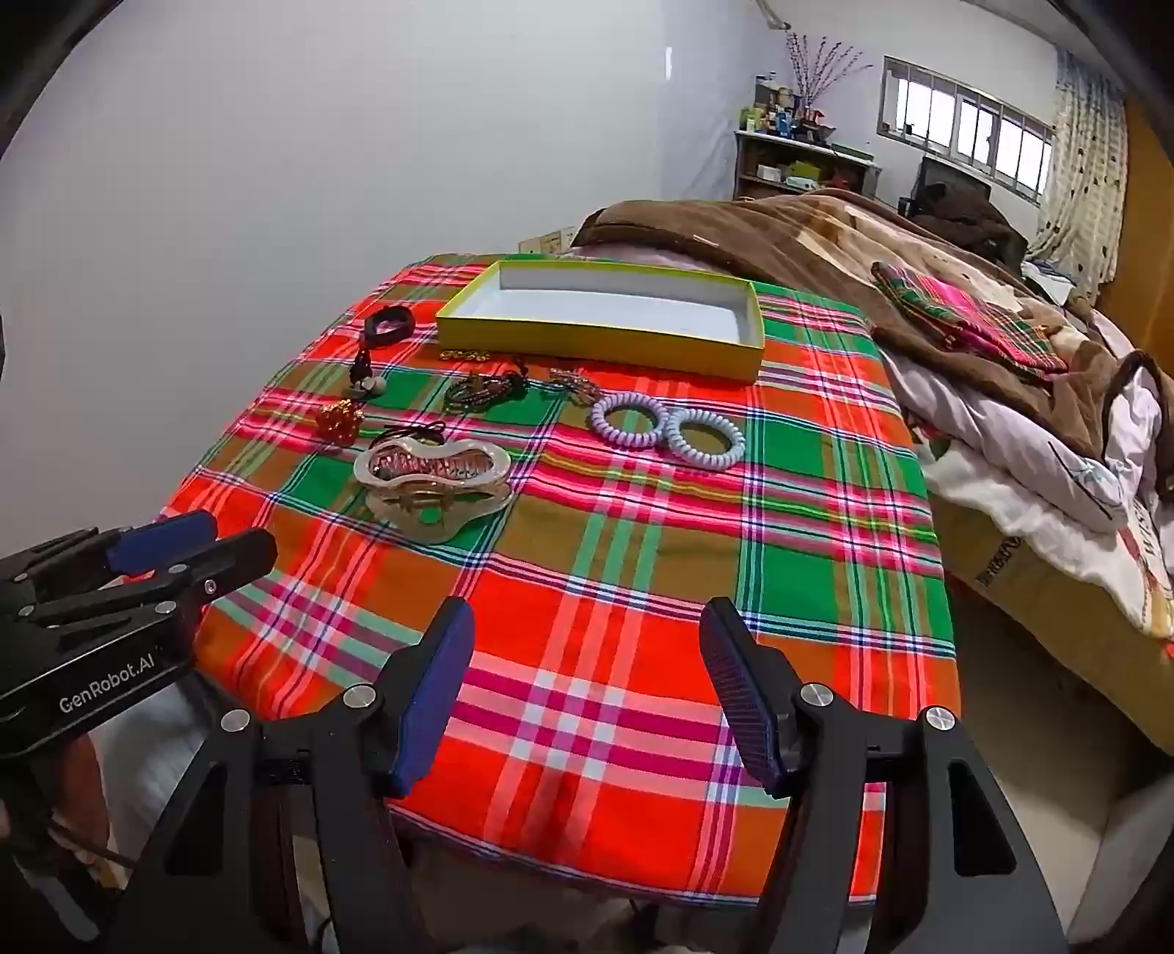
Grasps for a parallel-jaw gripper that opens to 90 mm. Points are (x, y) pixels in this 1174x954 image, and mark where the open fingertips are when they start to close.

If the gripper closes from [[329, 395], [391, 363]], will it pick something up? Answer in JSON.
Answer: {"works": true}

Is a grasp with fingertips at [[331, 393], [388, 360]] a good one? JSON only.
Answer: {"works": true}

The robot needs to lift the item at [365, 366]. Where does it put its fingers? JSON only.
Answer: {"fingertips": [[344, 376], [392, 387]]}

